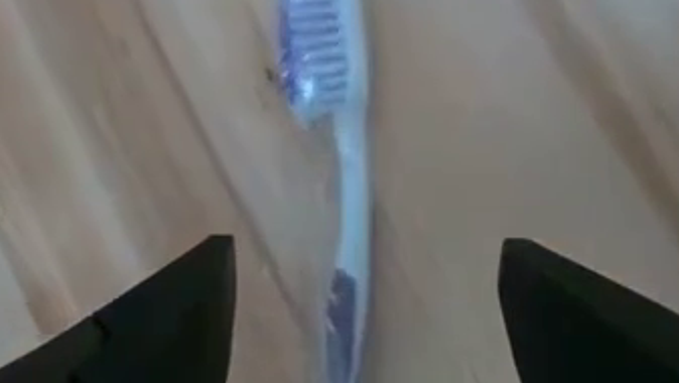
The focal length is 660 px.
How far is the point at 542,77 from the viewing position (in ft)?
0.422

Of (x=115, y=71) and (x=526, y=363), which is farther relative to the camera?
(x=115, y=71)

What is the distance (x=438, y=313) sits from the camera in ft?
0.471

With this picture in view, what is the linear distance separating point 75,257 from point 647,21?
0.492 ft

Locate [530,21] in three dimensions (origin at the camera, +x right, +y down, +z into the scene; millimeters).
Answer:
(37, -33, 128)

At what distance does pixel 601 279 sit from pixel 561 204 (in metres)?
0.043

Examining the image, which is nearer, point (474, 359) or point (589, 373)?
point (589, 373)

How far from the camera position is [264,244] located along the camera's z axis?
156 mm

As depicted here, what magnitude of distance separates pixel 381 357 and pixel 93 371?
0.310ft

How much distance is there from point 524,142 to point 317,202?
47 mm

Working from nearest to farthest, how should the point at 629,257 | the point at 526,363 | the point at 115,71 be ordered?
the point at 526,363 → the point at 629,257 → the point at 115,71

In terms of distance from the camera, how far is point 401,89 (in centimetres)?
13.9

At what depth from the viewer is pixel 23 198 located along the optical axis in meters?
0.182

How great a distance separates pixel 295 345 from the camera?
6.17 inches

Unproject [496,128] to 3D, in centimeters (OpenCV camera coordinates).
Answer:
(3.2, -1.3, 13.3)

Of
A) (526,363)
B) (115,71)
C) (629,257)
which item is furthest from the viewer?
(115,71)

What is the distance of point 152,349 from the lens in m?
0.068

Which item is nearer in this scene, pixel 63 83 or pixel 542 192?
pixel 542 192

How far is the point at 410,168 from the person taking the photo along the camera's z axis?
141mm

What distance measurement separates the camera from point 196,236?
0.533 ft

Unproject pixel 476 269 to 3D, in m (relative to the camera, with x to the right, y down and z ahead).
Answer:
(0.028, 0.016, 0.139)

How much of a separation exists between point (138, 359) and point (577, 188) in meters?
0.094

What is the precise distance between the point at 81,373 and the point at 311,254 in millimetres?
91
